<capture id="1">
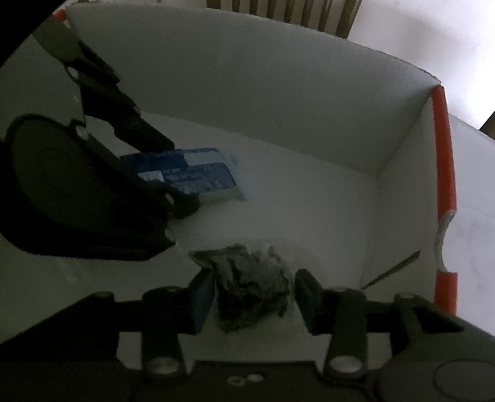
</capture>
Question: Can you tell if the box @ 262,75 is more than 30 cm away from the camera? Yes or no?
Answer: No.

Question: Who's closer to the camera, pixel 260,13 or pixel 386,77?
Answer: Pixel 386,77.

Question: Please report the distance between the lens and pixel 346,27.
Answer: 77.2 cm.

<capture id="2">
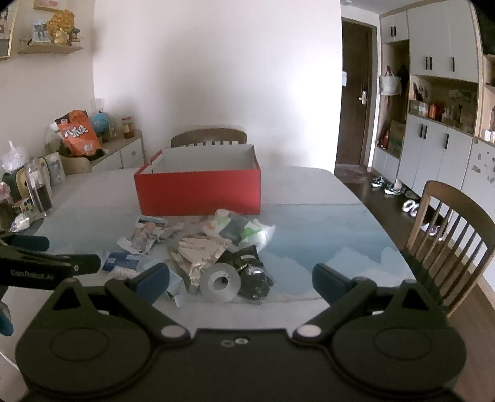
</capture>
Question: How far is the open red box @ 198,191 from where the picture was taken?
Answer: 48.4 cm.

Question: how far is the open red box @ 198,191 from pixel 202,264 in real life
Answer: 19.2 cm.

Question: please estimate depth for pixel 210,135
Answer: 131.2 cm.

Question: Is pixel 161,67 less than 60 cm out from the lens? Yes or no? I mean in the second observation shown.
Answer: No.

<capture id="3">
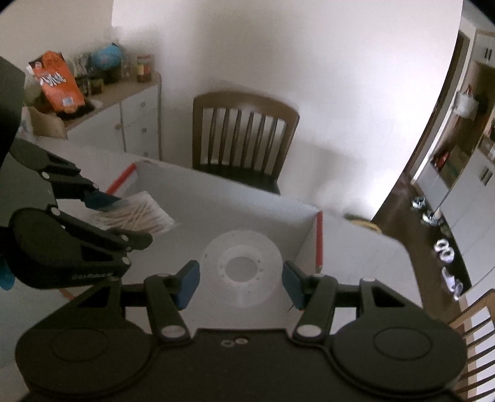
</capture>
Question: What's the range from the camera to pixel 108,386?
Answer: 3.1 cm.

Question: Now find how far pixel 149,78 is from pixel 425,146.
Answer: 284.6 cm.

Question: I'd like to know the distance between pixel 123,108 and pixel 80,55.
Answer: 41.2 cm.

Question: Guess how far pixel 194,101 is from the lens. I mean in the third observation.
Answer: 85.0 cm.

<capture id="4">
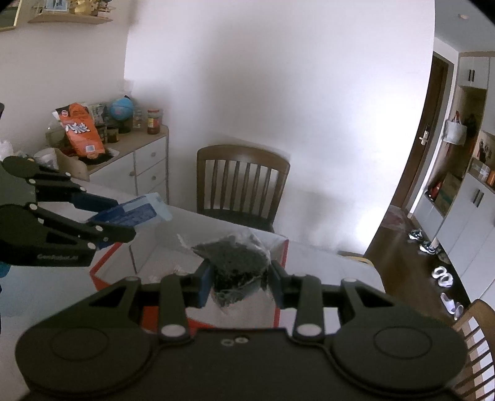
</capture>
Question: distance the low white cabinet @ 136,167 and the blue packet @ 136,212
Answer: 88.5 cm.

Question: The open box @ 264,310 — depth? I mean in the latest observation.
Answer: 39.7 cm.

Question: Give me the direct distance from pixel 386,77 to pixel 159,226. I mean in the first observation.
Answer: 15.2 cm.

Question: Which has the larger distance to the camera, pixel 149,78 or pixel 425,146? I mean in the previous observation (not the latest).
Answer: Pixel 425,146.

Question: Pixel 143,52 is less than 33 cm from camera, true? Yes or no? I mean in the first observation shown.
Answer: Yes.

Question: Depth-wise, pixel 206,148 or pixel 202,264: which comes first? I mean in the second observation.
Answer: Pixel 202,264.

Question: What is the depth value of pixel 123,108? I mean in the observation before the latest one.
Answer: 76.7 cm.

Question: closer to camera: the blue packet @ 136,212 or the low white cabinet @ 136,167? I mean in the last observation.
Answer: The blue packet.

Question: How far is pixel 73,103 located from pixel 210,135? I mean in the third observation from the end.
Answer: 90.6 cm.

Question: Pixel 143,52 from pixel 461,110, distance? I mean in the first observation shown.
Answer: 113.0 cm.

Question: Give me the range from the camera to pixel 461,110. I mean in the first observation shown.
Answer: 90.2 cm.

